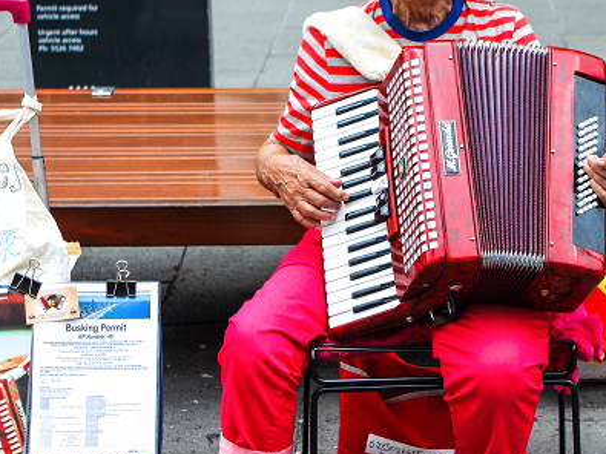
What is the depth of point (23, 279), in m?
2.643
